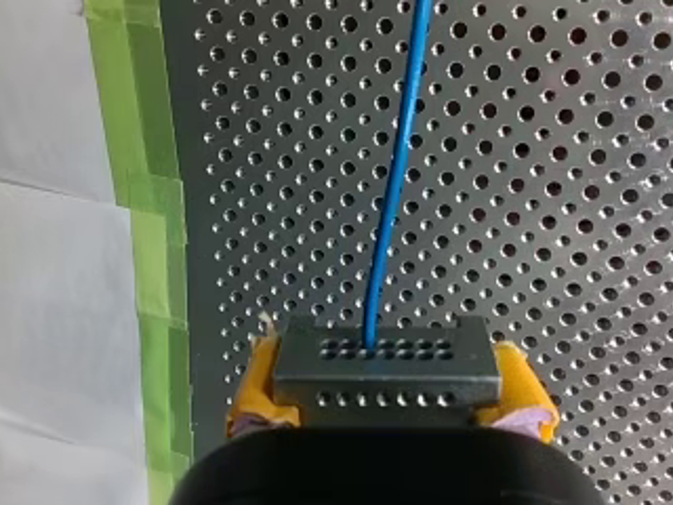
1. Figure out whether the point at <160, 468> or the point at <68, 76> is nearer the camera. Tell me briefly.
The point at <68, 76>.
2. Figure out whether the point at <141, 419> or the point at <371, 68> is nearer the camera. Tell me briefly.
The point at <371, 68>.
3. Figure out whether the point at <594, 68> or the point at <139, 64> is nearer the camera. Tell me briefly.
The point at <594, 68>.
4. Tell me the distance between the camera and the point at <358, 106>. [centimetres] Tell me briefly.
36.6 cm from the camera.
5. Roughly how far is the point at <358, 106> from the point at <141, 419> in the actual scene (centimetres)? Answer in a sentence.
It's about 32.0 cm.
